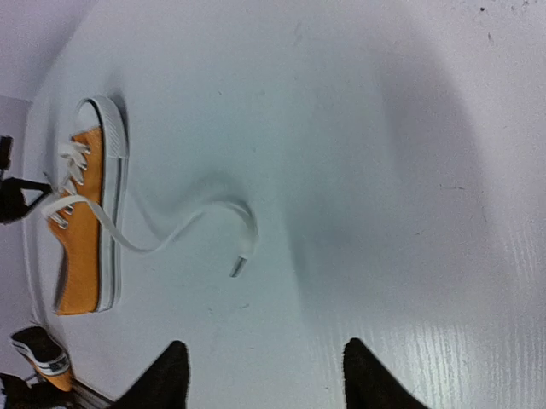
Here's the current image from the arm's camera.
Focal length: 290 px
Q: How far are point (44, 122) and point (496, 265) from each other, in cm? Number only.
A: 76.7
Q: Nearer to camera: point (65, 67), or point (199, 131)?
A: point (199, 131)
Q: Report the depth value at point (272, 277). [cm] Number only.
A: 19.2
